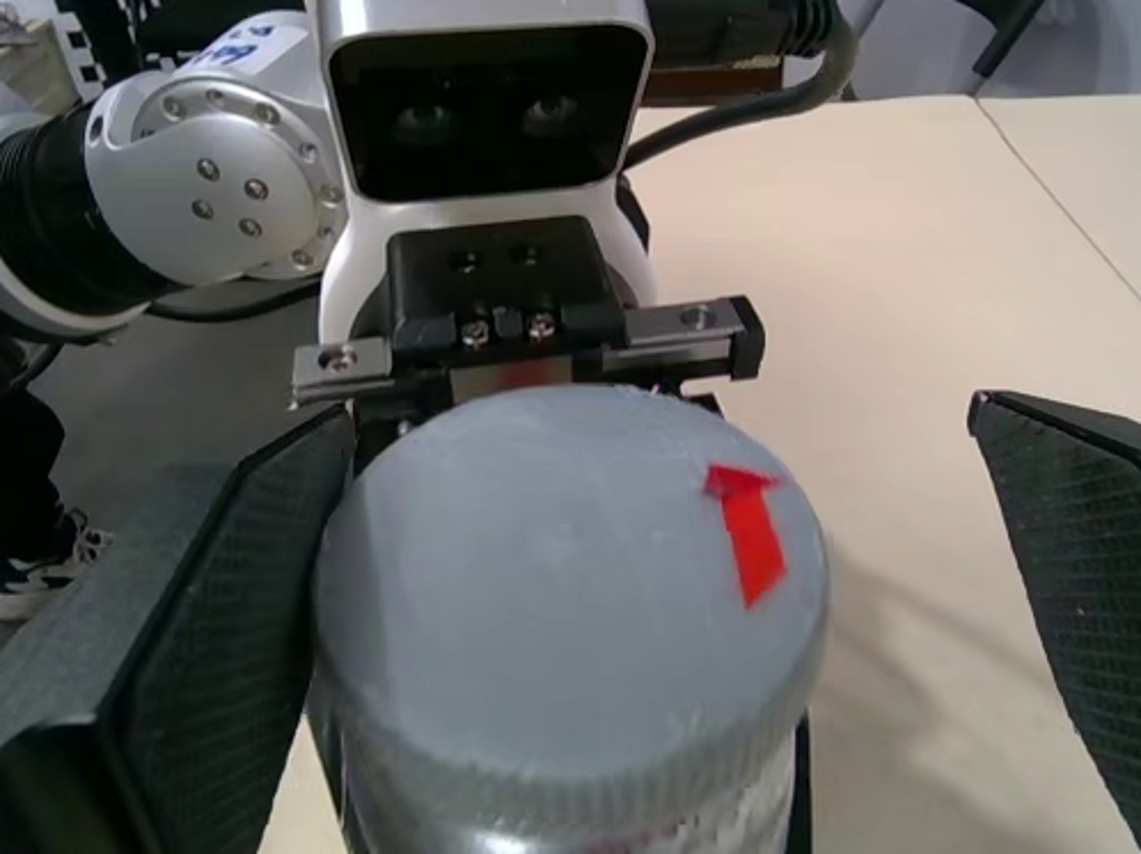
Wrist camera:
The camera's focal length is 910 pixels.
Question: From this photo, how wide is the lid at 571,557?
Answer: 4.6 cm

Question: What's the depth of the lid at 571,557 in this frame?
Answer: 8.2 cm

